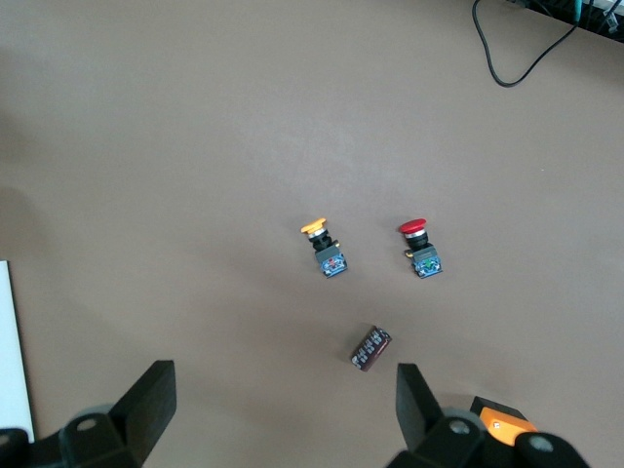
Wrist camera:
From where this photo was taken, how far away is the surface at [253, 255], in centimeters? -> It's about 55.8 cm away.
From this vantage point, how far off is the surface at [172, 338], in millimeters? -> Roughly 573 mm from the viewpoint.
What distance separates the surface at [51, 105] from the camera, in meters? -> The camera is 0.552 m from the surface at [51, 105].
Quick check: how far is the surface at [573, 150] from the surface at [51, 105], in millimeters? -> ~759 mm
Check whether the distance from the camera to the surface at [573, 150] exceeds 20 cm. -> yes
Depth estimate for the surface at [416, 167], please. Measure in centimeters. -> It's about 53.8 cm away.
